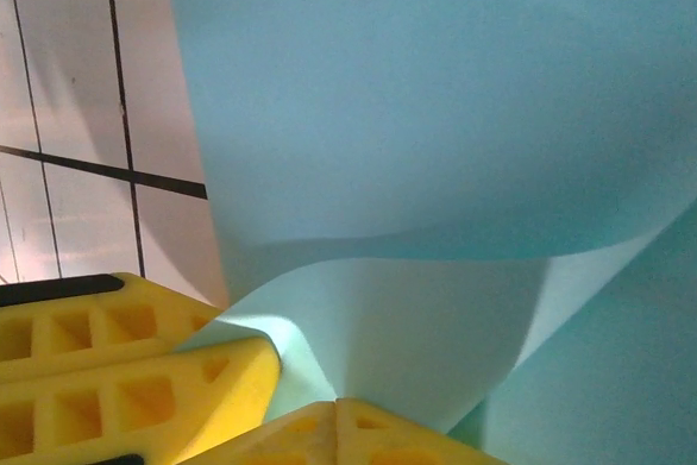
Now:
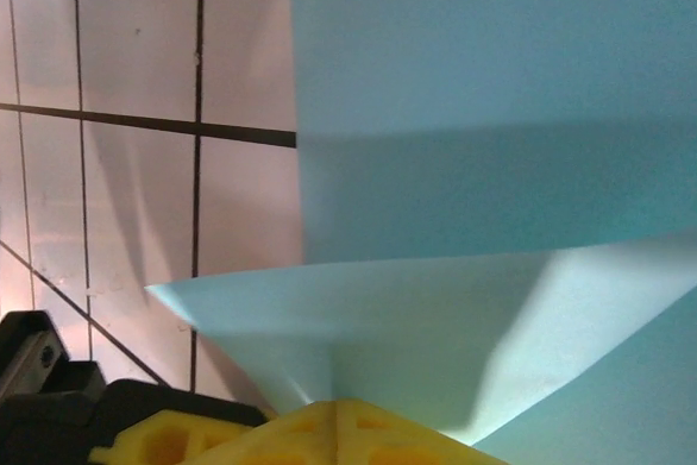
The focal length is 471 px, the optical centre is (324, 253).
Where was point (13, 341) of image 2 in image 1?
moved
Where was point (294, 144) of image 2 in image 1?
[205, 194]
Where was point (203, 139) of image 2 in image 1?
[137, 186]
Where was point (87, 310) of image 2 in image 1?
hidden
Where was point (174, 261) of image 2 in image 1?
hidden
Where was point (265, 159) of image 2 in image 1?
[185, 207]
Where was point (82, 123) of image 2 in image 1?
[43, 164]
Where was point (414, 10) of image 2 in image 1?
[277, 76]
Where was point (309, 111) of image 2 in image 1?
[212, 164]
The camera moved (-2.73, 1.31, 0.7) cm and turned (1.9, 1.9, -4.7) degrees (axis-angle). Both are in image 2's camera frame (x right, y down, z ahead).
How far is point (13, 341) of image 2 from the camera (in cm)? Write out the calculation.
In image 1: it moved, so can't triangulate
Depth ≈ 12.4 cm
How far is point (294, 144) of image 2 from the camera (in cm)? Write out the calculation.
In image 1: (205, 194)
Lens distortion: small
Corrected for the turn = (205, 194) rotated by (-1.9, -1.9, 4.7) degrees = (193, 199)
Shift in x = 193 - 294 = -101 px
Pixels from centre = 193 - 324 = -131 px
Depth = (focal length * move right - pixels from centre * move ahead) / shift = (471 * (-2.73) - (-131) * 0.7) / (-101) = (-1285.83 - (-91.7)) / (-101) = -1194.13 / (-101) = 11.8 cm
